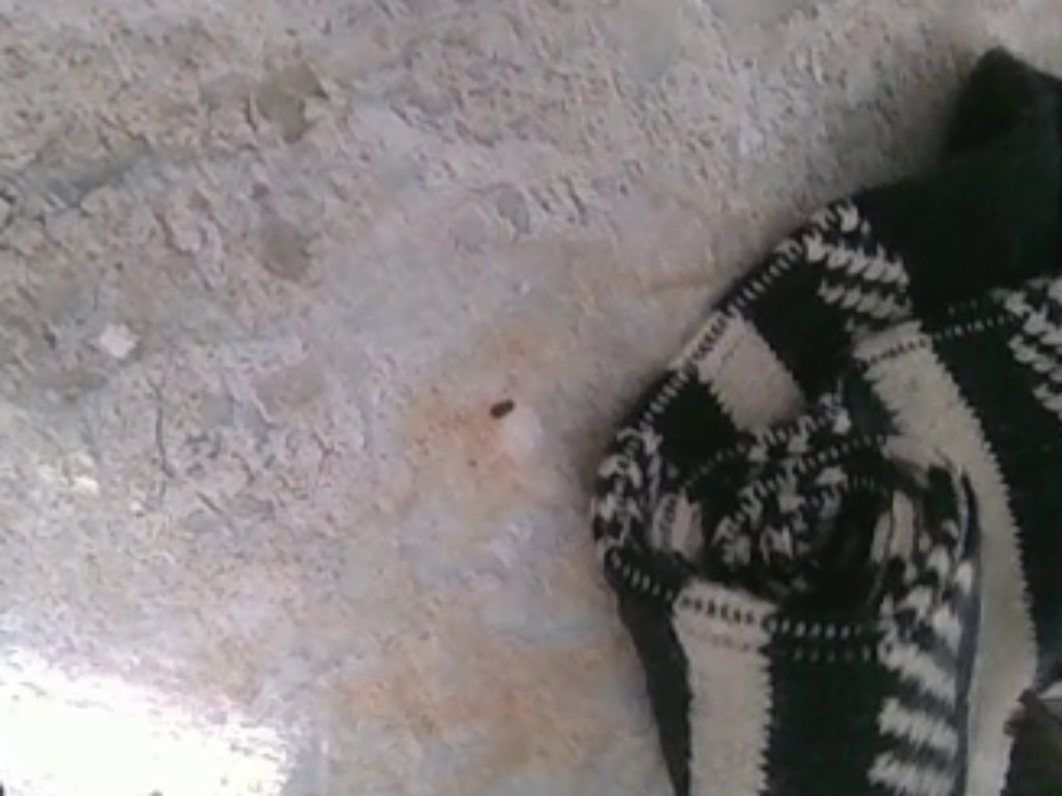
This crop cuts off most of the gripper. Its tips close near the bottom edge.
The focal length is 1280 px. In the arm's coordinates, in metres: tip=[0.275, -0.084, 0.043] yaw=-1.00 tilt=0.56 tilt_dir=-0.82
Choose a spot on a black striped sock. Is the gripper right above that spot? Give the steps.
Black striped sock: pixel (914, 531)
Where the gripper would land: (299, 552)
Gap right in the picture: about 0.051 m
Gap up in the picture: about 0.002 m
Picture right, in the arm's axes = (cos(yaw), sin(yaw)) = (cos(-1.00), sin(-1.00)) = (0.540, -0.841)
Picture up, in the arm's axes = (-sin(yaw), cos(yaw)) = (0.841, 0.540)
Move = gap right * picture right + gap up * picture up = 0.051 * (0.540, -0.841) + 0.002 * (0.841, 0.540) = (0.029, -0.042) m
Goal = tip + move = (0.275, -0.084) + (0.029, -0.042) = (0.304, -0.126) m
Distance to move = sqrt(0.029^2 + (-0.042)^2) = 0.051 m
Lined up (within 0.02 m)? 0.051 >= 0.02, so no
